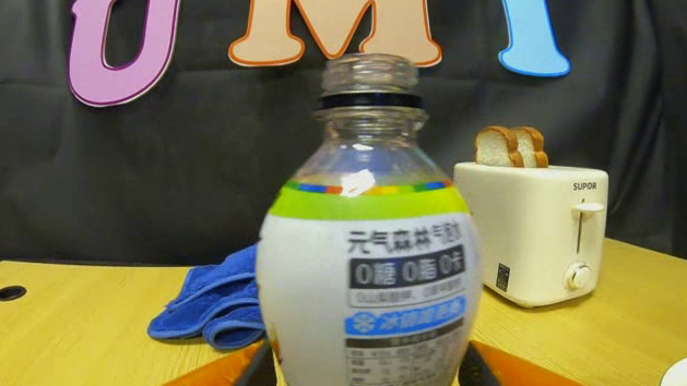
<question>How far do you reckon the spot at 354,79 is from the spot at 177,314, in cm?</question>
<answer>31.8 cm</answer>
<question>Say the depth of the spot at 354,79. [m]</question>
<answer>0.102 m</answer>
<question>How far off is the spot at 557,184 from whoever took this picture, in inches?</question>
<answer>12.7 in</answer>
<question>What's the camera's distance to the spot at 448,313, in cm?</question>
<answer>8.7 cm</answer>
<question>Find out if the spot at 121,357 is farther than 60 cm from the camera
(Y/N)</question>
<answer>N</answer>
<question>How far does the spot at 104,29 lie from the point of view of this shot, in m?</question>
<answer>0.518 m</answer>
